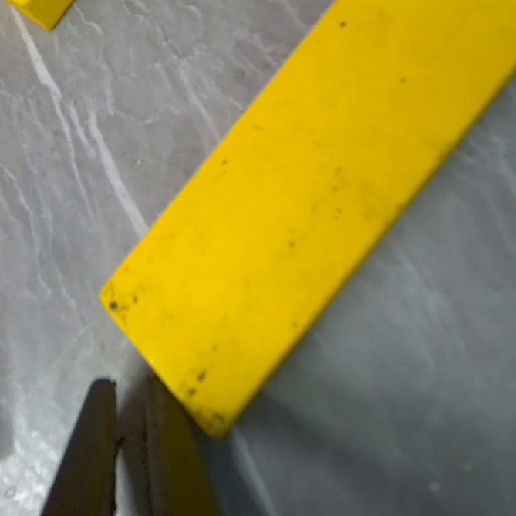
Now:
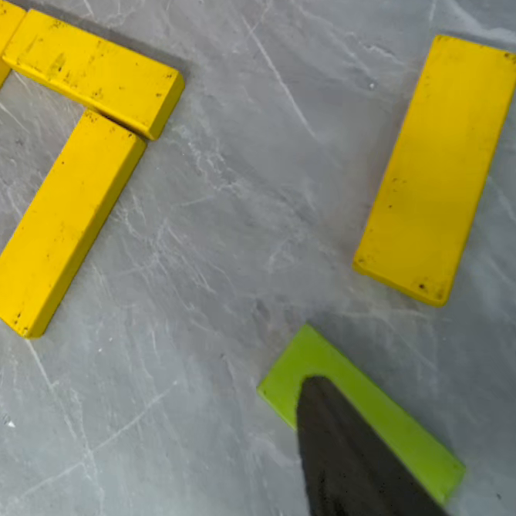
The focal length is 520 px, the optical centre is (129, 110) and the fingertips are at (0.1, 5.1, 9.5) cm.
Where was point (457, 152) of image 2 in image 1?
out of view
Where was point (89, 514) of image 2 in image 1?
out of view
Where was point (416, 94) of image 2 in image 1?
out of view
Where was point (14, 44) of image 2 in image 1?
out of view
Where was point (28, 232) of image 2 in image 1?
[241, 174]
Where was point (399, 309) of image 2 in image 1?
out of view
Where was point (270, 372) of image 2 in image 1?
out of view
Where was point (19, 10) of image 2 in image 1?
out of view
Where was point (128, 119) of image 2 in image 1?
out of view
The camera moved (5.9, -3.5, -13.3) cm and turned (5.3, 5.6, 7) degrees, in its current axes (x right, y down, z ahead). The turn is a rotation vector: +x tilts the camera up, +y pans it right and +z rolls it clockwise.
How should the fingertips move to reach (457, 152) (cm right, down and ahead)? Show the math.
In image 1: out of view, so can't triangulate
Depth by eye ~ 18.7 cm
Right of the camera = (x - centre x) * depth / focal length = (457 - 129) * 18.7 / 520 = 11.8 cm
Down from the camera = (y - centre y) * depth / focal length = (152 - 110) * 18.7 / 520 = 1.5 cm
From the fingertips = (right, down, depth) - fingertips = (11.8, 1.5, 18.7) - (0.1, 5.1, 9.5) = (11.7, -3.6, 9.2) cm
Would the fingertips close on that exact spot? no
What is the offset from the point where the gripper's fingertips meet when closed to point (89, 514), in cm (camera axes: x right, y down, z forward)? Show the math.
In image 1: out of view, so can't triangulate
Depth by eye ~ 19.4 cm
Right of the camera ~ -1.5 cm
Down from the camera ~ 14.1 cm
From the fingertips = (right, down, depth) - fingertips = (-1.5, 14.1, 19.4) - (0.1, 5.1, 9.5) = (-1.6, 9.0, 9.9) cm
Would the fingertips close on that exact spot? no
